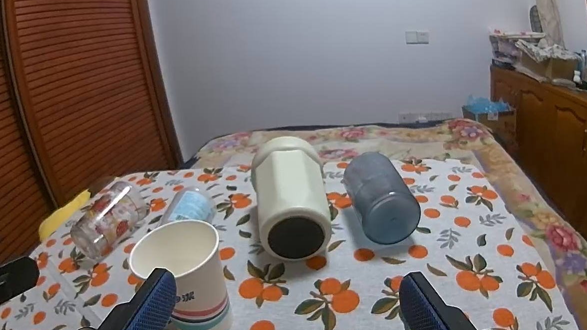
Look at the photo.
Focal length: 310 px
Looking from the camera, where would a wedge on the blue tumbler stop it from drifting sideways into the cream mug, right or left? Format: JSON Answer: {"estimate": "left"}
Two claims: the blue tumbler is to the left of the cream mug, or the blue tumbler is to the right of the cream mug, from the camera's view. Which direction appears in the false claim: left or right? Format: JSON Answer: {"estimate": "left"}
